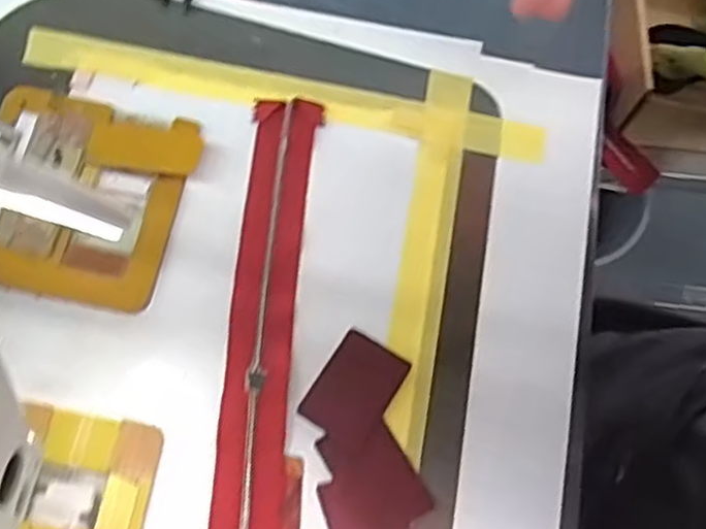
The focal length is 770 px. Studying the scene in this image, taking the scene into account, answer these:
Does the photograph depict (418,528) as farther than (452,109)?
No

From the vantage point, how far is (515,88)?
45.0 centimetres

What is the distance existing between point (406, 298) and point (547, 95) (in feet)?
0.502

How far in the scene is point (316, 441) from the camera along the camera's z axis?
0.359 meters

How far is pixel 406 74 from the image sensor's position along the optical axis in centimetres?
45.0

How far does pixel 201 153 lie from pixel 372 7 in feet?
0.479

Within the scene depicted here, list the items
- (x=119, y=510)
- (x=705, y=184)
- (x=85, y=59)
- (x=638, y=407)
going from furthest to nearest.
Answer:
1. (x=705, y=184)
2. (x=638, y=407)
3. (x=85, y=59)
4. (x=119, y=510)

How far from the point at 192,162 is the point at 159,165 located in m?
0.018

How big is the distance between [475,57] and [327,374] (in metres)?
0.210

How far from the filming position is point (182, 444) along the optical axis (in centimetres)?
34.9

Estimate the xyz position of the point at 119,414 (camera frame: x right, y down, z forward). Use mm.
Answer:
(-109, 70, 353)

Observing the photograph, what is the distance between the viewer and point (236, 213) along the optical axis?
403mm

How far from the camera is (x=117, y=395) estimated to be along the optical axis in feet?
1.168

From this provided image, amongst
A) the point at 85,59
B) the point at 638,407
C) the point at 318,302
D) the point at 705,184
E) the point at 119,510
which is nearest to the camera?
the point at 119,510

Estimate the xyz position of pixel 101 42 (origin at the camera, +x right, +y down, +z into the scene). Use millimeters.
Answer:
(-147, -130, 438)

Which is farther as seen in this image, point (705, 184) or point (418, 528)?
point (705, 184)

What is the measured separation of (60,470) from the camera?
1.112 ft

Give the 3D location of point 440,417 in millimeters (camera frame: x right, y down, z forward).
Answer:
(41, 72, 372)

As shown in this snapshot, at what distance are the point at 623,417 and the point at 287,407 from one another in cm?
23.7

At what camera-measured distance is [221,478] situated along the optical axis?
0.346 meters

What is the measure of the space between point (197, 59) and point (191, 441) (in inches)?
8.76

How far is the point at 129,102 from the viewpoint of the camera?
422 mm

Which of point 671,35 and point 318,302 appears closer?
point 318,302
